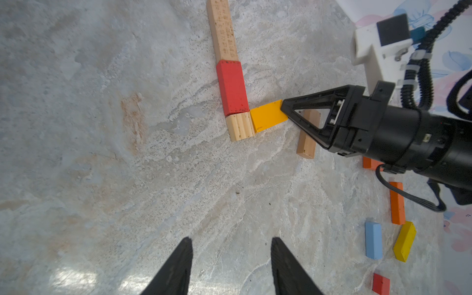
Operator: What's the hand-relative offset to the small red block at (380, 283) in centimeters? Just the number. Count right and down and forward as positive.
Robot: 28.7, 27.1, 11.3
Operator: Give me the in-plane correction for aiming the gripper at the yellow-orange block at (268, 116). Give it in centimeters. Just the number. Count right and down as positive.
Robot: 4.8, -2.6
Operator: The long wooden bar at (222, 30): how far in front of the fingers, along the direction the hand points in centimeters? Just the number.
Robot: 17.8
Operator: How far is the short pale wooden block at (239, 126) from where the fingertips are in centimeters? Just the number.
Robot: 13.1
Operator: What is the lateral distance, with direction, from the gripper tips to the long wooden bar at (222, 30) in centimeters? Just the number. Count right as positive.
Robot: -1.2
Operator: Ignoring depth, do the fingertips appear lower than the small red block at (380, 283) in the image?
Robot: no
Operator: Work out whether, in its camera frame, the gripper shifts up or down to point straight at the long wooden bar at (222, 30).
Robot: up
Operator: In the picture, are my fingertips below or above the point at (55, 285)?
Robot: above
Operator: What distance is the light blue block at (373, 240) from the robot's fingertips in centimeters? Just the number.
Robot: 36.9
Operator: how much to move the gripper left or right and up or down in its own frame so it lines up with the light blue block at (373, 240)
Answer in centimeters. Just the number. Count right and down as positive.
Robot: 27.2, 20.1
